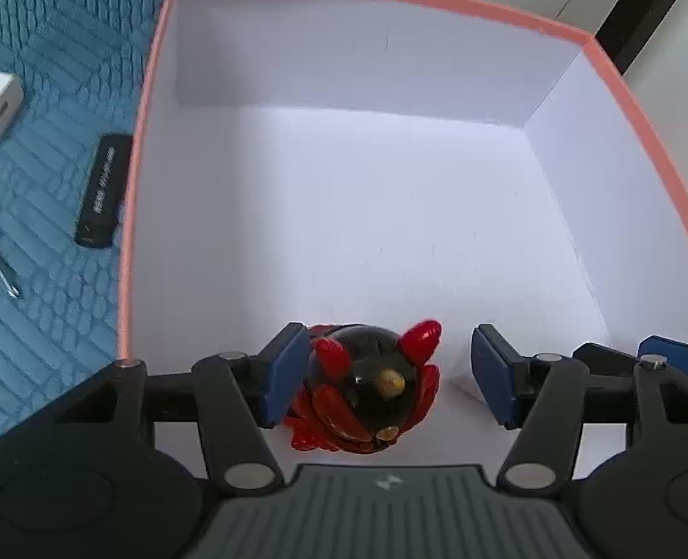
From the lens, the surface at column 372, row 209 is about 31cm away.
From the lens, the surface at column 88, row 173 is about 27cm away.
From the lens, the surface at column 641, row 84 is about 37cm away.
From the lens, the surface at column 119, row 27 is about 27cm away.
